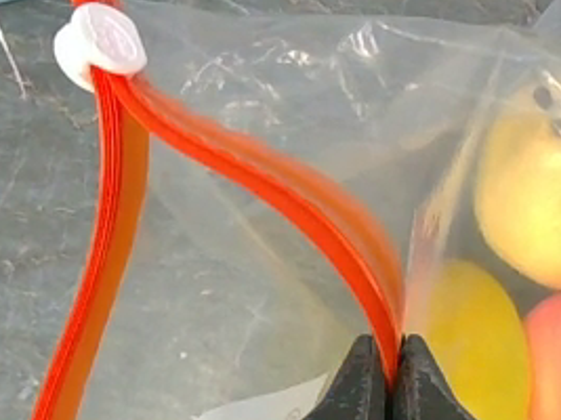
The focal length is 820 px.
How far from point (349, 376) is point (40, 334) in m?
0.268

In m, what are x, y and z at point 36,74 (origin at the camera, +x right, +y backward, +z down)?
(-0.107, -0.388, -0.060)

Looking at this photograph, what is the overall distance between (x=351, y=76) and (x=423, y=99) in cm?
3.3

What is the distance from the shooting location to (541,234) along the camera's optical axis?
285 mm

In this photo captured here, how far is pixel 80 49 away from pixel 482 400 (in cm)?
17.7

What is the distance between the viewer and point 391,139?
0.348 m

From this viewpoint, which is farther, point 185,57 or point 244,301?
point 185,57

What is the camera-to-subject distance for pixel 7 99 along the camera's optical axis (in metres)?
0.389

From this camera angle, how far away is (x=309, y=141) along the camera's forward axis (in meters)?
0.357

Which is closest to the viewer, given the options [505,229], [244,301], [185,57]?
[505,229]

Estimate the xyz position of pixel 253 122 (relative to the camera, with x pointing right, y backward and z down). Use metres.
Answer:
(-0.011, -0.364, -0.038)

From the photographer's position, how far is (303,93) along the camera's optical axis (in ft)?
1.183

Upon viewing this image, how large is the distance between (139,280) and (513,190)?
160mm

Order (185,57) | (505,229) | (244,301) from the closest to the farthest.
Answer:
1. (505,229)
2. (244,301)
3. (185,57)

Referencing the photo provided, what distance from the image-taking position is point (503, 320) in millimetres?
281

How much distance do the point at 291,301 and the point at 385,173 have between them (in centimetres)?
6.7

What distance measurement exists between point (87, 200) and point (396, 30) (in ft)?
0.498

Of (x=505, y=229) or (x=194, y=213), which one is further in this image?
(x=194, y=213)

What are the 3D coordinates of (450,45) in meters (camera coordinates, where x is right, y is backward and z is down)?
(0.073, -0.348, -0.070)

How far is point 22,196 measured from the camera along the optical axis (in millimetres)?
376

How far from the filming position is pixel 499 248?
0.293m

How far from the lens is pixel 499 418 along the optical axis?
0.867 ft
